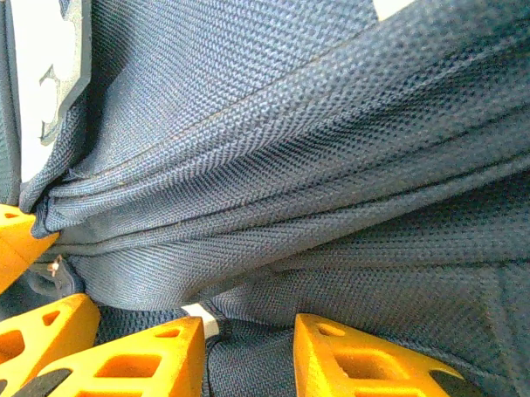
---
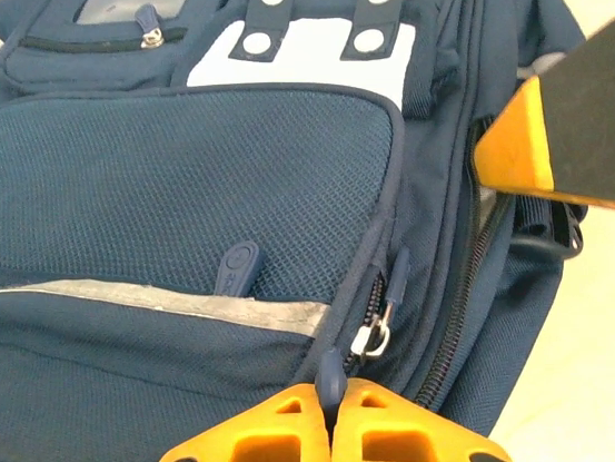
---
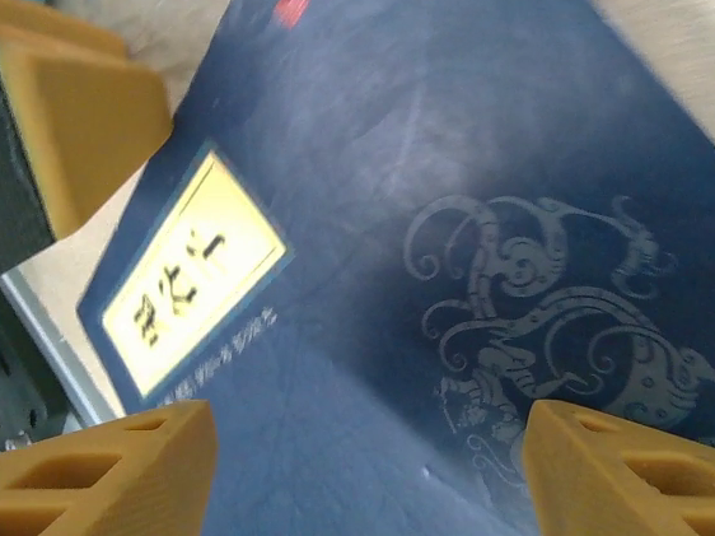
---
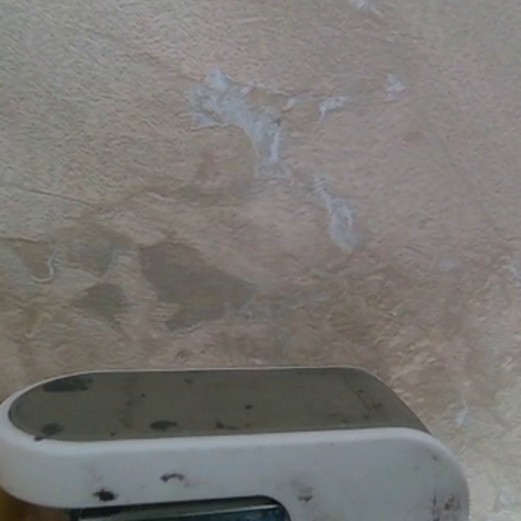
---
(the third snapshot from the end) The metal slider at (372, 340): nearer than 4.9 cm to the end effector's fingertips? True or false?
True.
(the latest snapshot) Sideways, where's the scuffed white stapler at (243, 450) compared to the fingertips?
Estimate: 1.0 cm left.
